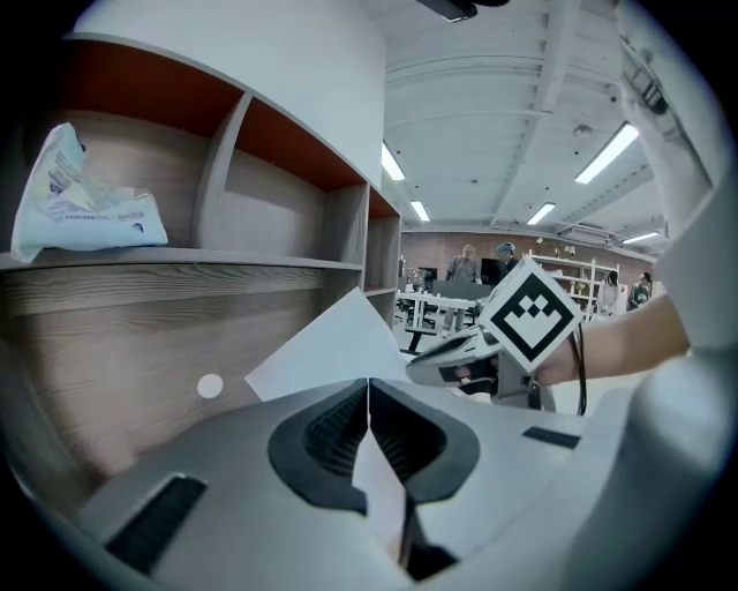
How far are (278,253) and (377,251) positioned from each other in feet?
1.25

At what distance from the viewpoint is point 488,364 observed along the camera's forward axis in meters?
0.14

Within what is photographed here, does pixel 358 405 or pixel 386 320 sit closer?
pixel 358 405

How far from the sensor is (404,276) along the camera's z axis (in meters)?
2.64

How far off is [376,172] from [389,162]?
1583mm

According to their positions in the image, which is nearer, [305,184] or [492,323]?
[492,323]

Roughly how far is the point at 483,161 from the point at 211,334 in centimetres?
326.8

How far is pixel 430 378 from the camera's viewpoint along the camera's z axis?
181mm

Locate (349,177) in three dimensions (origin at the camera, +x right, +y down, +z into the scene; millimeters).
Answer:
(-45, -274, 355)

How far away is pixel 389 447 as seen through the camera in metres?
0.08

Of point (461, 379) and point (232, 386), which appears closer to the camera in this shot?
point (461, 379)

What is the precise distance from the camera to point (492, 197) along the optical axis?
283.7cm

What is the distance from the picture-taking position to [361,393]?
3.71 inches

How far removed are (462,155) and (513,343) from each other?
9.786 feet

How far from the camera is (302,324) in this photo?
0.43 m

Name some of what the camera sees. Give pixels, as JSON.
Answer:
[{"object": "sheet", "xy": [331, 350]}]

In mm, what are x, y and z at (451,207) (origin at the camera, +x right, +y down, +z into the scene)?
(1957, -2128, 3682)

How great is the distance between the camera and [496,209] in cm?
321.9
